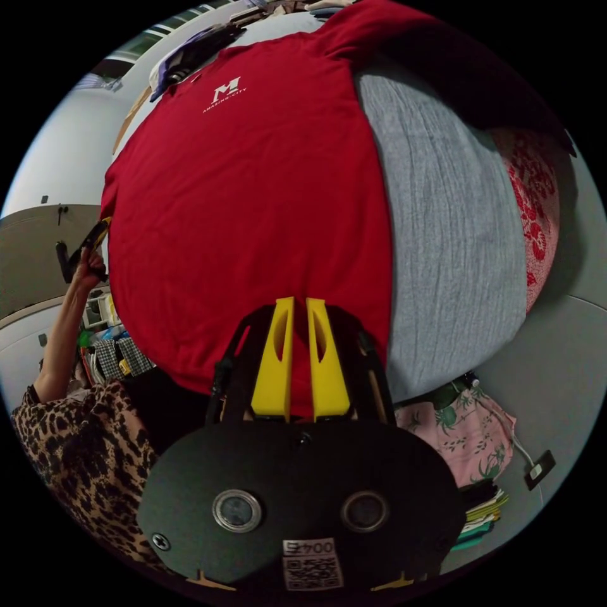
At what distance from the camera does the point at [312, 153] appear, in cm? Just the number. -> 13.6
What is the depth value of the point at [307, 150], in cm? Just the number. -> 13.6
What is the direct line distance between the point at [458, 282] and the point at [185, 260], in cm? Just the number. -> 32.5
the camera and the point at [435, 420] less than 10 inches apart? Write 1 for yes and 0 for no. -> 0
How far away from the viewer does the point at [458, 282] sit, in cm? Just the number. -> 13.3
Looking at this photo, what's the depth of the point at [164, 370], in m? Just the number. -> 0.282
